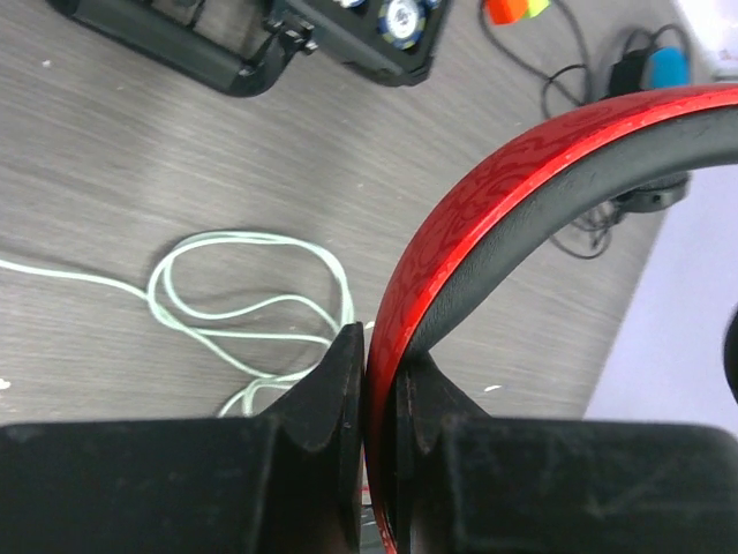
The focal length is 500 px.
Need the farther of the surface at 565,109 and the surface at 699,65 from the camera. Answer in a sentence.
The surface at 699,65 is farther.
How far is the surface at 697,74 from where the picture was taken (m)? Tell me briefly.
0.747 m from the camera.
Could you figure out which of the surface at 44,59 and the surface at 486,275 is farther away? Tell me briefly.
Probably the surface at 44,59.
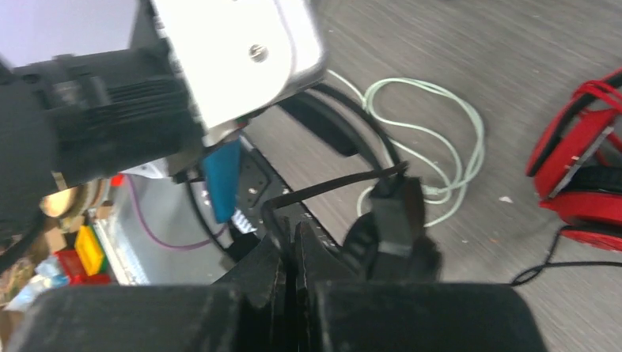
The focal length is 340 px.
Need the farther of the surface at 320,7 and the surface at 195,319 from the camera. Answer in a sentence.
The surface at 320,7 is farther.
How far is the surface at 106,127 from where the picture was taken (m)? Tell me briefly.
0.140 m from the camera.
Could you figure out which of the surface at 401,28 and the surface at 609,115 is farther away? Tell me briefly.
Probably the surface at 401,28.
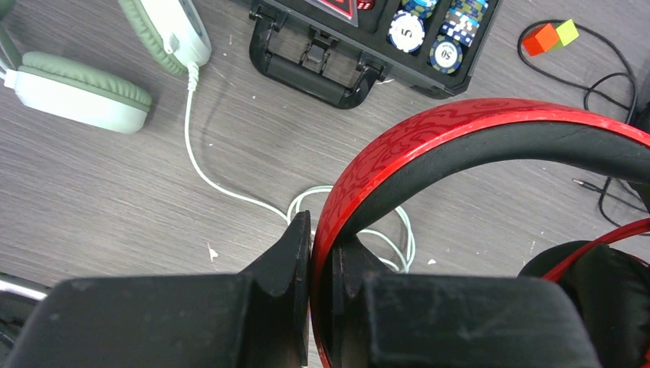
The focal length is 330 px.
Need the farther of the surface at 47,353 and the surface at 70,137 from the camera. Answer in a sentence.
The surface at 70,137 is farther.
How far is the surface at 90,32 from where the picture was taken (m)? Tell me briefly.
0.345 m from the camera.
